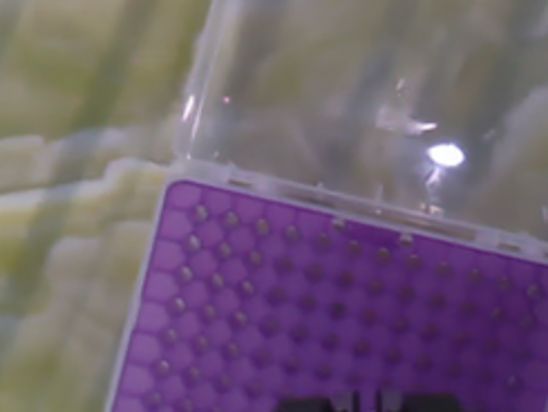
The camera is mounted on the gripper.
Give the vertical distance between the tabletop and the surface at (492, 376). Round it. Its height is 4 centimeters.
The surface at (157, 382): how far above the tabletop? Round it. Its height is 4 centimeters.
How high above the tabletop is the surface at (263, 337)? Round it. It's 4 centimeters up.
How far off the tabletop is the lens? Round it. It's 33 centimeters up.
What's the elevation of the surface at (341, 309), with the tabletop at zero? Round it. Its height is 4 centimeters.
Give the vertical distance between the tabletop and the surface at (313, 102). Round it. It's 0 centimeters up.
